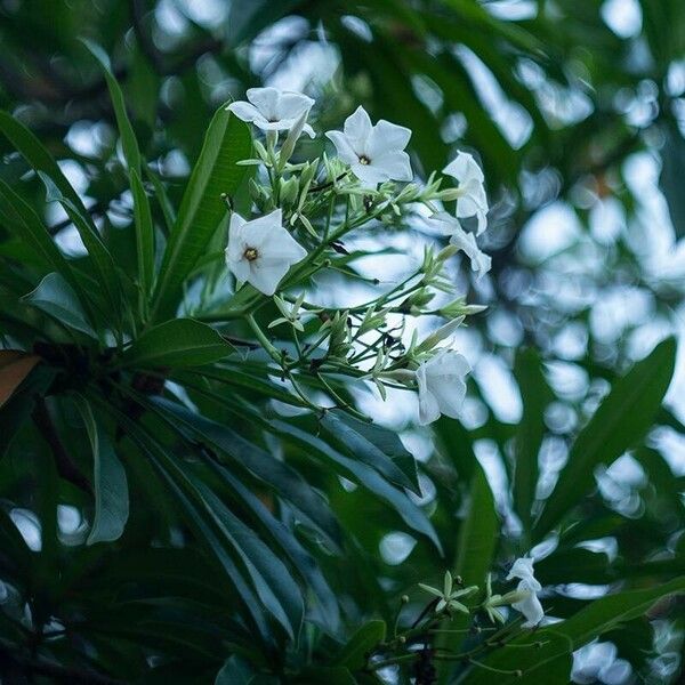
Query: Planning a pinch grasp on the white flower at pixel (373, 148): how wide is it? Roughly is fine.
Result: Somewhere near 5cm.
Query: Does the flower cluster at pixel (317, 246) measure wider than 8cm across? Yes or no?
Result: Yes.
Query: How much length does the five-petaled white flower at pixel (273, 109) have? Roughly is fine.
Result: It comes to about 5cm.
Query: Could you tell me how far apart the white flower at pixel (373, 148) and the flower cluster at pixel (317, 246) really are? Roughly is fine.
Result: Around 6cm.
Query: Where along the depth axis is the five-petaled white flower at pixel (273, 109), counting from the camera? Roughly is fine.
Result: Its depth is about 102cm.
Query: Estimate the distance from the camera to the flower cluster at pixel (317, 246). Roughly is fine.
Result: Somewhere near 102cm.
